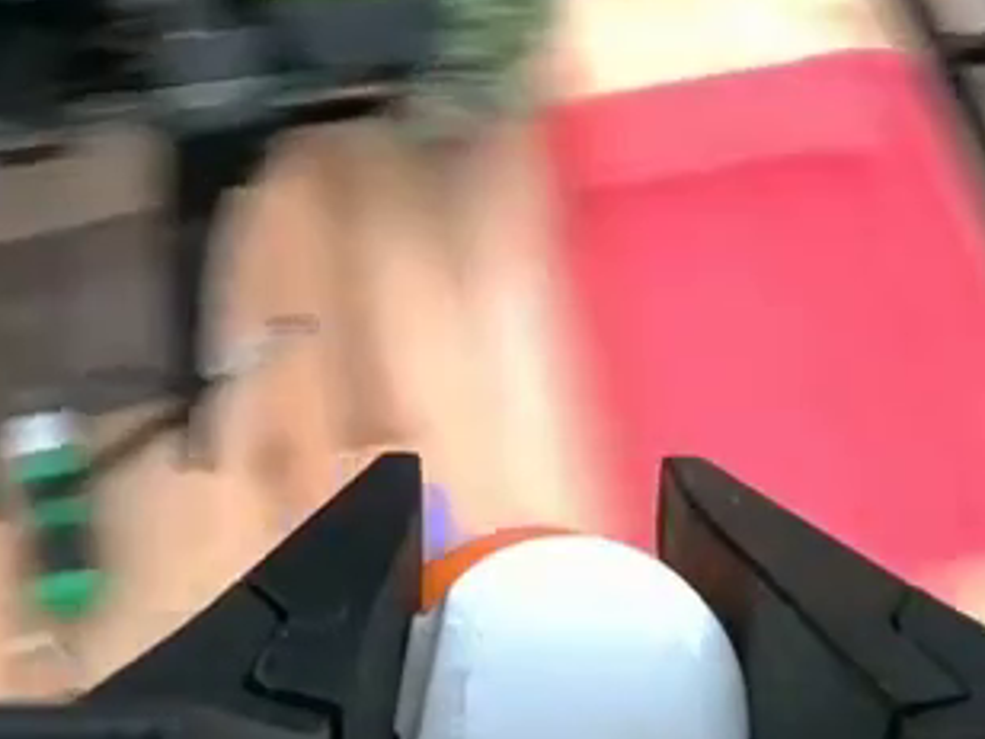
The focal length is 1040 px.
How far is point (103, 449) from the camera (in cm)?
54.3
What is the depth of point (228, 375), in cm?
55.5
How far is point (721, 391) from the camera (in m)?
0.52
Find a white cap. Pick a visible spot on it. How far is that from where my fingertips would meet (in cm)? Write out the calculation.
Where the fingertips would meet: pixel (548, 500), depth ≈ 10.9 cm
White cap: pixel (577, 737), depth ≈ 7.5 cm
Ahead = object depth - fingertip depth = 7.5 - 10.9 = -3.4 cm
Right of the fingertips ≈ -0.1 cm
Down from the fingertips ≈ 1.1 cm
Total distance = √(ahead² + right² + down²) = √((-3.4)² + (-0.1)² + 1.1²) = 3.6 cm
